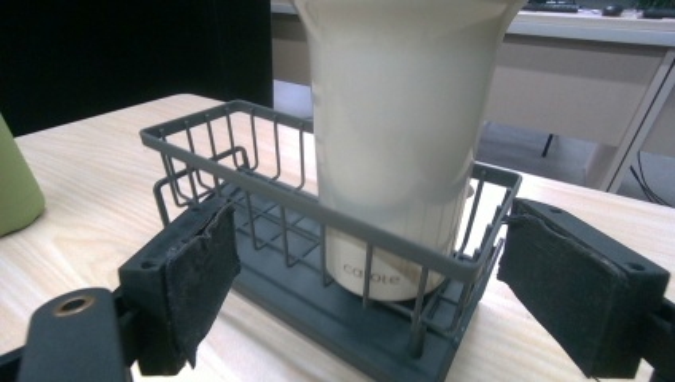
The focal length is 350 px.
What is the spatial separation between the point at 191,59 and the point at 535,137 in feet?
6.839

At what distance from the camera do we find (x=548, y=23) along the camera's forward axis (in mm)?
1213

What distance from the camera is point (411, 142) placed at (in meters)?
0.134

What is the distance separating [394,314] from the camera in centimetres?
20.7

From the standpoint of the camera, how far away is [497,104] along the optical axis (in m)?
1.434

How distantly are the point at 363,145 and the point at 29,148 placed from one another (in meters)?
0.496

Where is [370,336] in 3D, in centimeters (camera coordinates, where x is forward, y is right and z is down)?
(20.0, 1.9, 8.5)

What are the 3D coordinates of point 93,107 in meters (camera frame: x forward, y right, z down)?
(0.912, -0.647, -0.221)

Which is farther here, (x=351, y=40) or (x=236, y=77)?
(x=236, y=77)

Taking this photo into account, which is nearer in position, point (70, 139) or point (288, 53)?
point (70, 139)

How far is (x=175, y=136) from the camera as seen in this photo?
48.2cm

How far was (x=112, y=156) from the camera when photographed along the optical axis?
1.383ft

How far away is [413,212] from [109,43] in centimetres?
104.4

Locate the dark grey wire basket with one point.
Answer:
(239, 171)

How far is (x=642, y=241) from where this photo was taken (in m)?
0.312

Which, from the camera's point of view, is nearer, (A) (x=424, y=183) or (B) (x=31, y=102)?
(A) (x=424, y=183)

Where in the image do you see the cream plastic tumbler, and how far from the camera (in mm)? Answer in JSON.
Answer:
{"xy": [398, 136], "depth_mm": 133}

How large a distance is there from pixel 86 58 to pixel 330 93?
1005mm

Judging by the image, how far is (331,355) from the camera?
0.208 m
